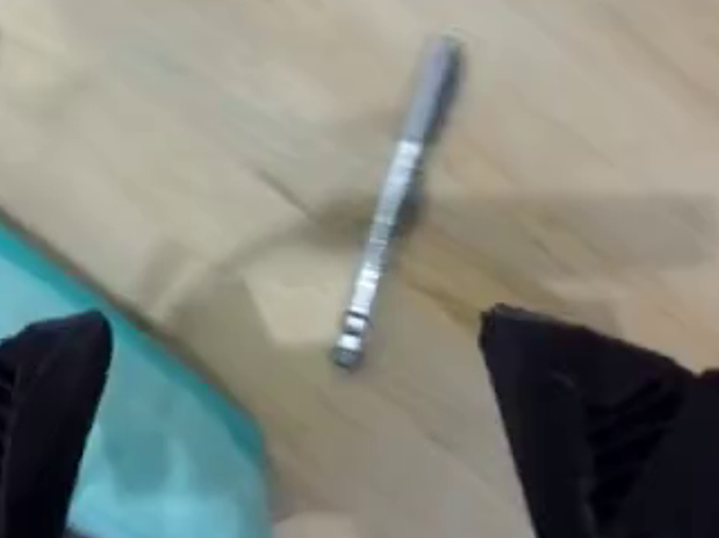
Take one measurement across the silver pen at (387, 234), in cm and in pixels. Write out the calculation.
True span ≈ 14.3 cm
Edge pixels: (346, 365), (450, 36)
Apparent span = sqrt((450 - 346)^2 + (365 - 36)^2) = 345 px
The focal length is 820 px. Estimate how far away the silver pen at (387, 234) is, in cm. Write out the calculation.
Distance from the camera = focal length * true span / apparent span = 820 * 14.3 / 345 = 34.0 cm
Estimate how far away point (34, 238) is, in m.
0.357
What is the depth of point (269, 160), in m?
0.351
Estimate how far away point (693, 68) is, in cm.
34.0
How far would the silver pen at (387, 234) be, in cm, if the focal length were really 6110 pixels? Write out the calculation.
Distance from the camera = focal length * true span / apparent span = 6110 * 14.3 / 345 = 253.3 cm
